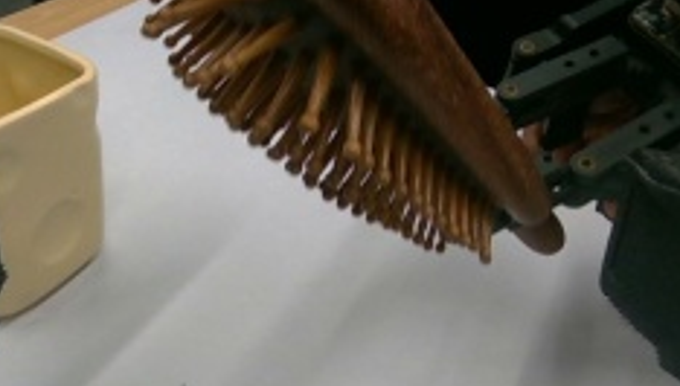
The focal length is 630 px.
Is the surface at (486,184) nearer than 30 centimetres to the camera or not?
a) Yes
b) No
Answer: a
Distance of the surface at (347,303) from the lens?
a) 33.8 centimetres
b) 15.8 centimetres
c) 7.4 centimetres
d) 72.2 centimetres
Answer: a
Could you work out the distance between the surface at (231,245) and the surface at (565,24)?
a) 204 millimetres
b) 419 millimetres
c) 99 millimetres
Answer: a
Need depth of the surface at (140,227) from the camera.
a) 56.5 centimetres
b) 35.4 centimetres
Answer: b
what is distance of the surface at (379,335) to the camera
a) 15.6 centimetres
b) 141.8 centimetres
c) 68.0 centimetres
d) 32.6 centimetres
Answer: d
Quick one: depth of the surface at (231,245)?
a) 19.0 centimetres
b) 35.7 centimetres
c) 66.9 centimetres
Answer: b
